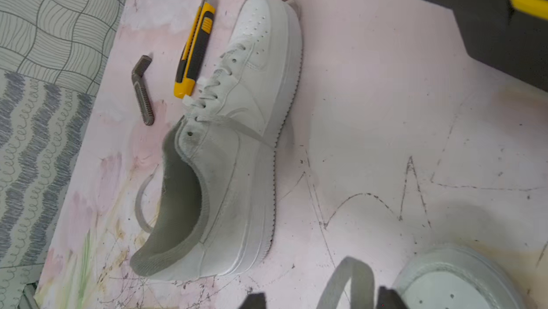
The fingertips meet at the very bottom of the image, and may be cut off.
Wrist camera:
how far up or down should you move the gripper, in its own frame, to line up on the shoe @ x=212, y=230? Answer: You'd move 0.09 metres down.
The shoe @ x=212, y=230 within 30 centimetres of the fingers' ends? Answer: Yes
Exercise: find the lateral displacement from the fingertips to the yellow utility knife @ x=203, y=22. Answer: 0.17 metres to the left, more or less.
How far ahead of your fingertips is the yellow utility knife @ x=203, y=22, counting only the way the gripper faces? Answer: 0.39 metres in the pointing direction.
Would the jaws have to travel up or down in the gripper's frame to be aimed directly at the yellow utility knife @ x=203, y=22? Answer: The gripper should go up.
